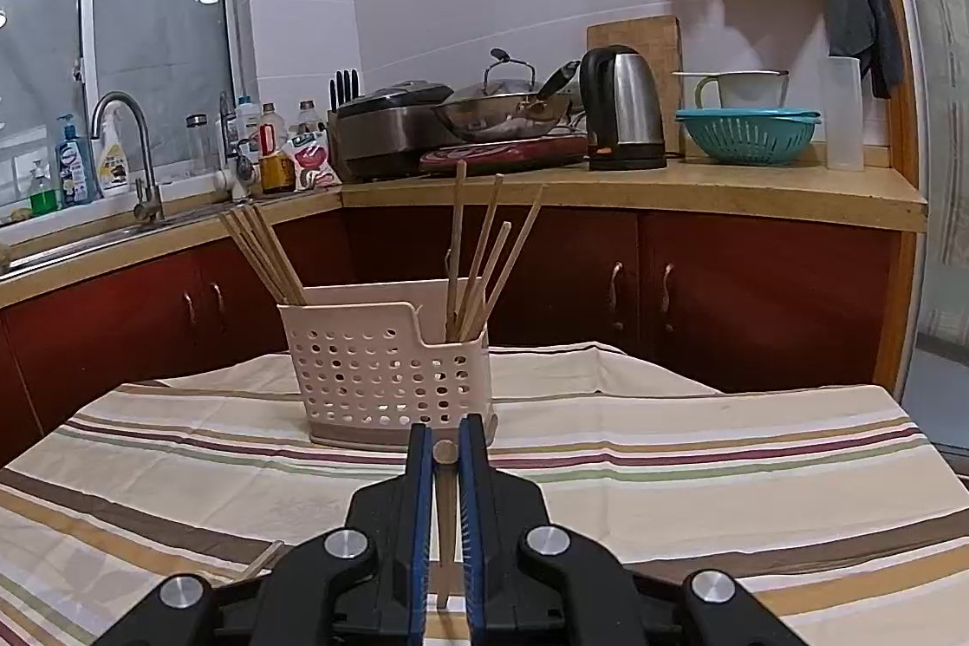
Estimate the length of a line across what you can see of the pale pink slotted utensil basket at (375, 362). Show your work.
Real size ≈ 15.5 cm
Opposite edges: (379, 283), (395, 447)
Size in the image = √((395 − 379)² + (447 − 283)²) = 165 px
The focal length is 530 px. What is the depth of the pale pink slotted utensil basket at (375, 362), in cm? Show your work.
Distance = focal length × real size ÷ size in the image = 530 × 15.5 ÷ 165 = 49.8 cm
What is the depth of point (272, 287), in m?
0.46
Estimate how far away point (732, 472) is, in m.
0.37
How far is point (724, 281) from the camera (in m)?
0.66
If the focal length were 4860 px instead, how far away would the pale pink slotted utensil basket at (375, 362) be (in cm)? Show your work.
Distance = focal length × real size ÷ size in the image = 4860 × 15.5 ÷ 165 = 456.5 cm
